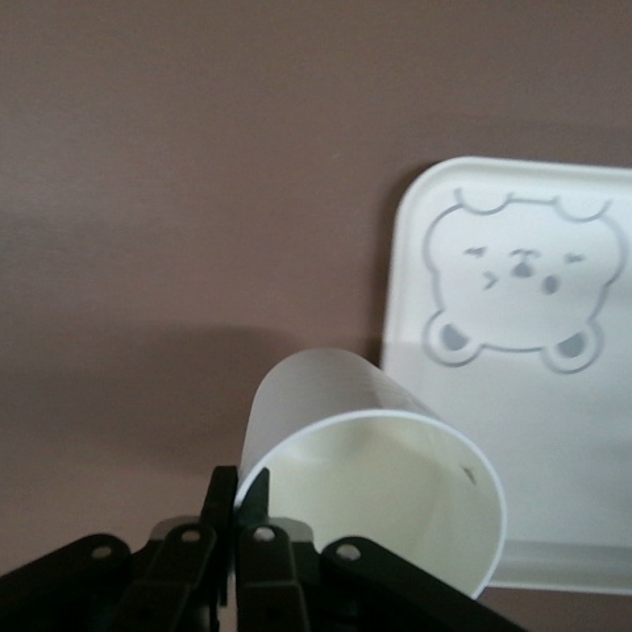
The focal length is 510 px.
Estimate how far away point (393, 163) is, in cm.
25.1
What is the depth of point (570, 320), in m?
0.261
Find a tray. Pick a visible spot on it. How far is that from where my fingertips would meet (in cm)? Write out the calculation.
Where the fingertips would meet: at (239, 514), depth ≈ 16.4 cm
Tray: at (537, 323), depth ≈ 26.1 cm
Forward = object depth - fingertip depth = 26.1 - 16.4 = 9.7 cm
Right of the fingertips ≈ 14.7 cm
Down from the fingertips ≈ -6.1 cm
Distance = √(forward² + right² + down²) = √(9.7² + 14.7² + (-6.1)²) = 18.6 cm
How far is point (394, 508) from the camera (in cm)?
18.2
